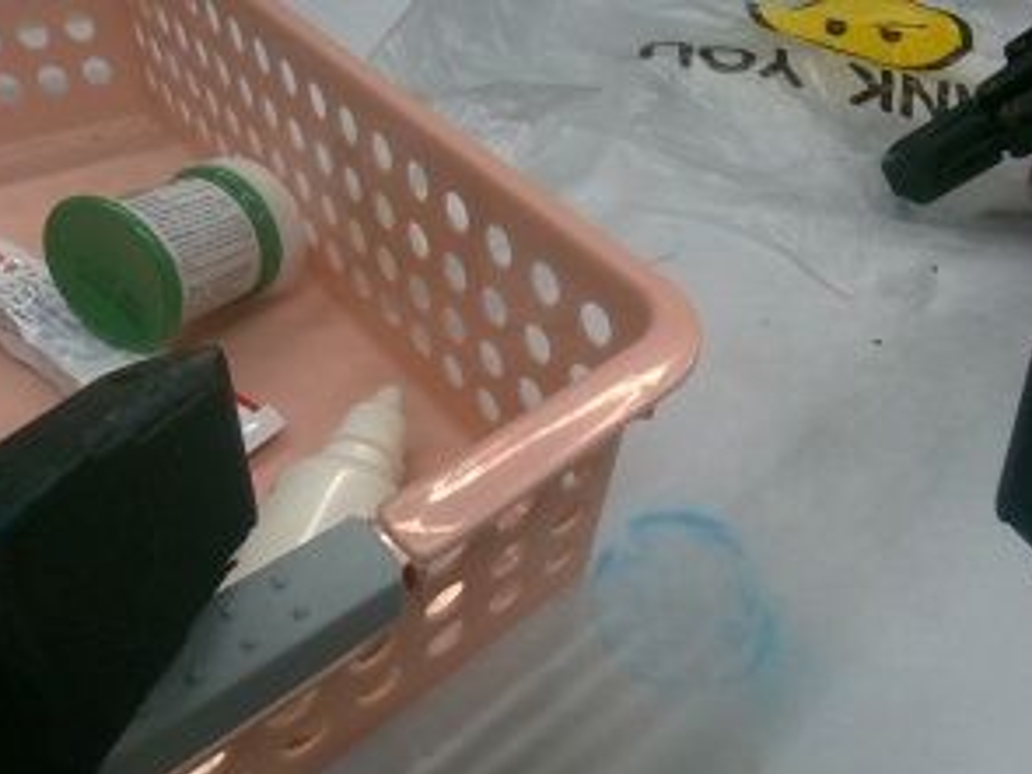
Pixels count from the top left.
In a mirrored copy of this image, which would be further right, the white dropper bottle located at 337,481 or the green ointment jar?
the green ointment jar

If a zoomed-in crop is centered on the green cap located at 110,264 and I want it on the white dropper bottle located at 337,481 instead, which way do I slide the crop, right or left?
right

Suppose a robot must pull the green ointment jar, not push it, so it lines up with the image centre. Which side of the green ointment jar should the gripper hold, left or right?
right

